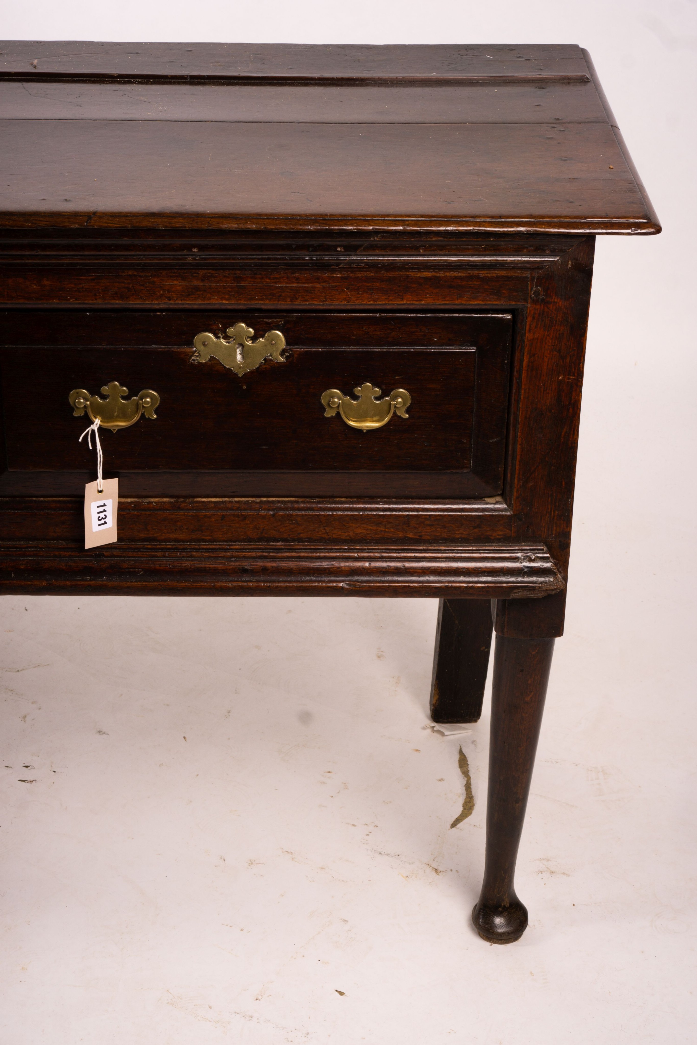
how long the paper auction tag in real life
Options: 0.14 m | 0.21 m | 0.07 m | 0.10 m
0.07 m
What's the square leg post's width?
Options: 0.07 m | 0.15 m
0.07 m
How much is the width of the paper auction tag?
0.03 m
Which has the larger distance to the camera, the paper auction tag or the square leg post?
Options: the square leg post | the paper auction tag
the square leg post
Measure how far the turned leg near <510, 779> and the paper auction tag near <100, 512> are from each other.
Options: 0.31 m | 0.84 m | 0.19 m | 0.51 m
0.51 m
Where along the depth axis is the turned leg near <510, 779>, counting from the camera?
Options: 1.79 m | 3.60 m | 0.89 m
1.79 m
